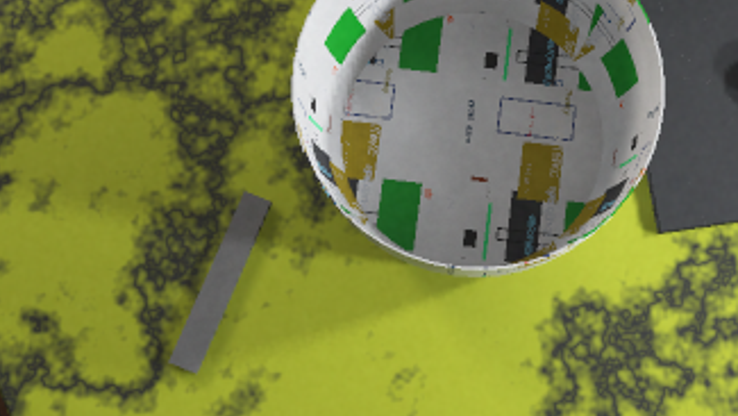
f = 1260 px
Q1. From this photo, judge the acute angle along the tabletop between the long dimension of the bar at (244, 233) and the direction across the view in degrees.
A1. Around 67 deg

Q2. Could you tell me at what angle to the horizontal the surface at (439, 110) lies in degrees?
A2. Around 0 deg

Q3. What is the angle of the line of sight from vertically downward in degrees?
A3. Around 11 deg

